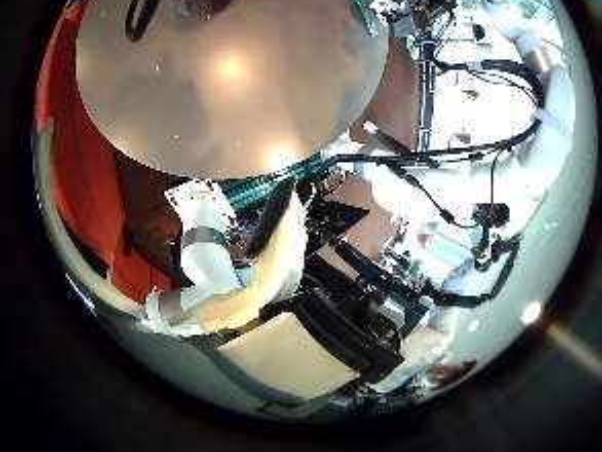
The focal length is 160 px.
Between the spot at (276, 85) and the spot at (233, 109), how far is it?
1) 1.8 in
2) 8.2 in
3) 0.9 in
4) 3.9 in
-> 4)
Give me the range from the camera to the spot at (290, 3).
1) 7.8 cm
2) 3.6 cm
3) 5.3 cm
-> 1)
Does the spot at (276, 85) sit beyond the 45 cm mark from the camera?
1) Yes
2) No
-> 2)
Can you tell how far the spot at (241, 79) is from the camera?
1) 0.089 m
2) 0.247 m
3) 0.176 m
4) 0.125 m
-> 3)
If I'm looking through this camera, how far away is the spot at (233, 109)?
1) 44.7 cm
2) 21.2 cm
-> 2)
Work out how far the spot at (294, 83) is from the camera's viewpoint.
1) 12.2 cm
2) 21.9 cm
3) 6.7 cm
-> 2)
